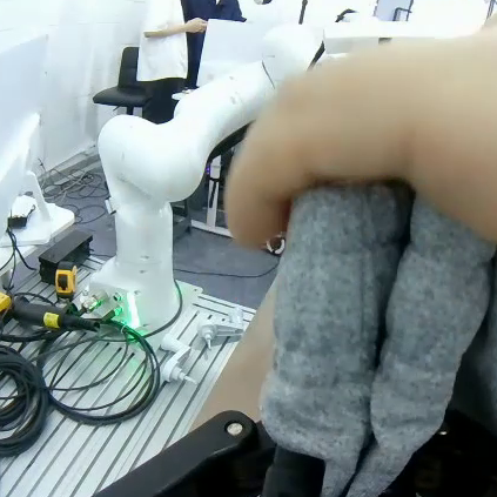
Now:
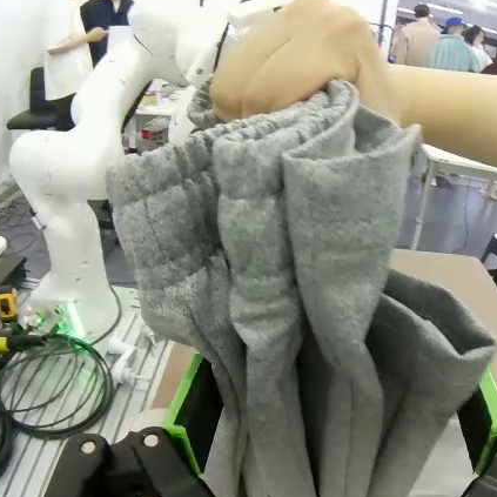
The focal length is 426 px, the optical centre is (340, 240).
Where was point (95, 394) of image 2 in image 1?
[140, 387]
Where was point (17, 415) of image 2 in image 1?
[55, 393]
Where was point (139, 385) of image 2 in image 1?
[186, 387]
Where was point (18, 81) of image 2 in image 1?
[110, 57]
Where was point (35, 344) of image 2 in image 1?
[87, 328]
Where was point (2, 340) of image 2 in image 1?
[54, 316]
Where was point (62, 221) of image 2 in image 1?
[134, 210]
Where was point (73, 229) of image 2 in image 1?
[145, 221]
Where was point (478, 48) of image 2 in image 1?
out of view
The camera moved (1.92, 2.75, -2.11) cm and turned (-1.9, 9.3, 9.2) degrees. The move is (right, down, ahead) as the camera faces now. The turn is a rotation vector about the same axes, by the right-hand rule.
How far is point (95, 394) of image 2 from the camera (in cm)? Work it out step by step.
In image 1: (140, 387)
Lens distortion: too large to triangulate
Depth by eye ≈ 61.7 cm
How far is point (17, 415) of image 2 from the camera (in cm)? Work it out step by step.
In image 1: (55, 393)
Lens distortion: too large to triangulate
Depth by eye ≈ 52.8 cm
